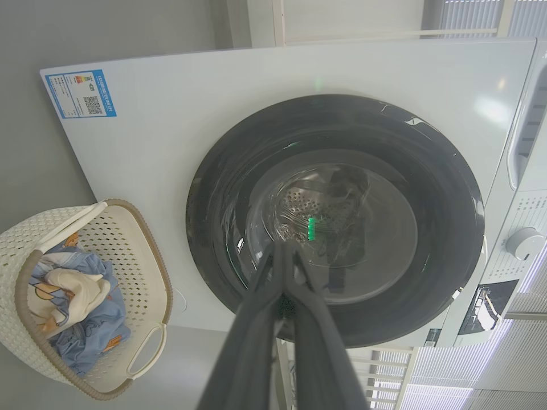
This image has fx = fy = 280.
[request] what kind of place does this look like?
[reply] a home laundry area
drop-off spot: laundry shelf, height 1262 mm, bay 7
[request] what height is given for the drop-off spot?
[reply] 1262 mm
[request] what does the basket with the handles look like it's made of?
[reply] plastic
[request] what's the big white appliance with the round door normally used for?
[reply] it's used for washing clothes.
[request] How far do you reckon the dial at (522,243) is from the point at (61,253)? Report lengths in millimeters.
[reply] 694 mm
[request] Hey, which is nearer the camera, the point at (501,109) or the point at (110,122)?
[reply] The point at (501,109)
